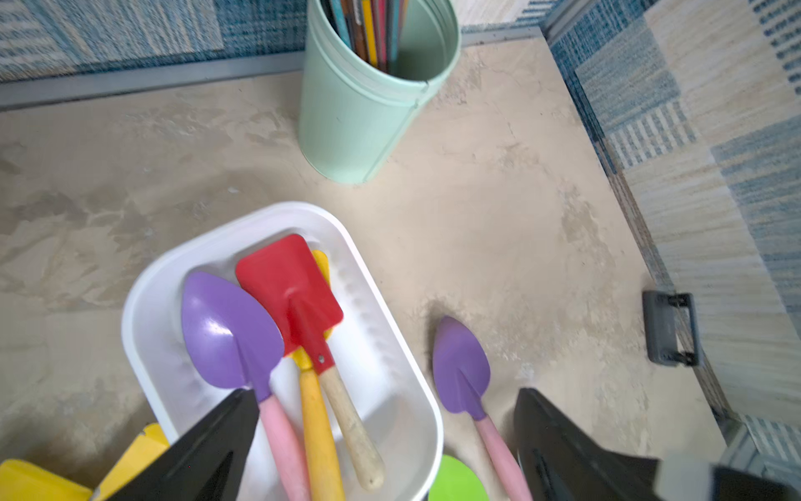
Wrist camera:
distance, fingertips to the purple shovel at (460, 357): 24 cm.
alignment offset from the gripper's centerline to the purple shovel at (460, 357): 8 cm to the right, 16 cm down.
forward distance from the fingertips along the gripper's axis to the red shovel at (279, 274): 15 cm.
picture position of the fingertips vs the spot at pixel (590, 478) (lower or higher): Higher.
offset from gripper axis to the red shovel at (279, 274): 10 cm to the left, 5 cm down.
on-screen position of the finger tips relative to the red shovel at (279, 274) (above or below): Below.
